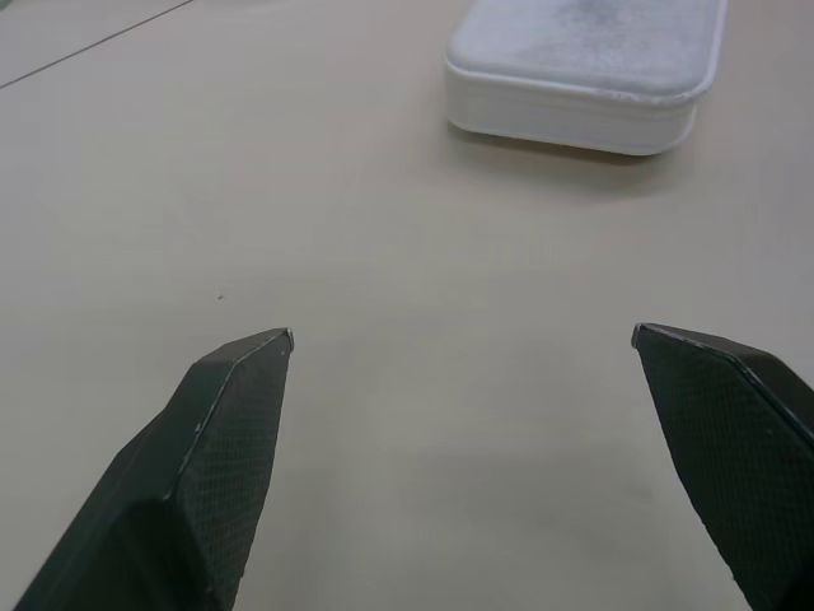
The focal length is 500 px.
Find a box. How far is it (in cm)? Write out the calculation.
Location: (585, 57)
Edge pixels: (445, 78), (714, 78)
Size in the image = 714 − 445 = 269 px
True size ≈ 7.8 cm
Depth = focal length × true size / size in the image = 500 × 7.8 / 269 = 14.5 cm
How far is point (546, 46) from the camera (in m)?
0.154
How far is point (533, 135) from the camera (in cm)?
16.4
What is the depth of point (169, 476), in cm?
5.6
